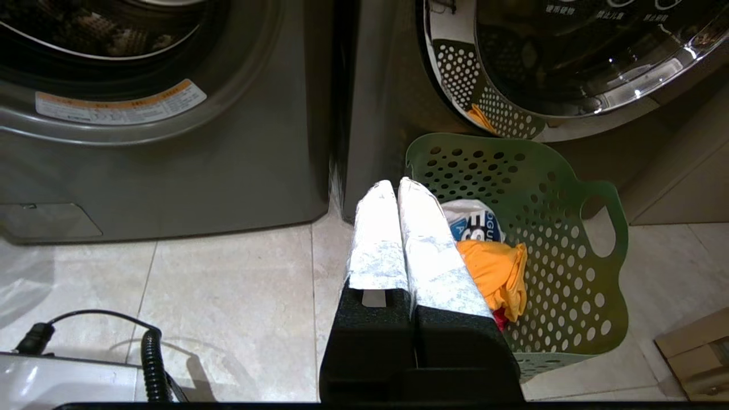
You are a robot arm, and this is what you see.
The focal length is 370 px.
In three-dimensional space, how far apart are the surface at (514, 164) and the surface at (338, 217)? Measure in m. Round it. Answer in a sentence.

The surface at (514, 164) and the surface at (338, 217) sit about 0.41 m from each other.

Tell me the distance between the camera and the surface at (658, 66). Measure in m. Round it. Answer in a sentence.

Along the camera's viewing axis, the surface at (658, 66) is 0.60 m out.

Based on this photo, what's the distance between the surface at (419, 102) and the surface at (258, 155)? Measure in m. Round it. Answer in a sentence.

The segment joining the surface at (419, 102) and the surface at (258, 155) has a length of 0.30 m.

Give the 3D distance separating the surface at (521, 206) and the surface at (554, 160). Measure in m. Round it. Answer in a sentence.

The vector from the surface at (521, 206) to the surface at (554, 160) has a length of 0.12 m.

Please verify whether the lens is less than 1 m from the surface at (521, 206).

Yes

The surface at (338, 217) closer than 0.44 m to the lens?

No

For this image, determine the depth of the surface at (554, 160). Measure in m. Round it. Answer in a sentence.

In camera coordinates, the surface at (554, 160) has a depth of 0.65 m.

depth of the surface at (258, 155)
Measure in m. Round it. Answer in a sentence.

The surface at (258, 155) is at a depth of 0.66 m.

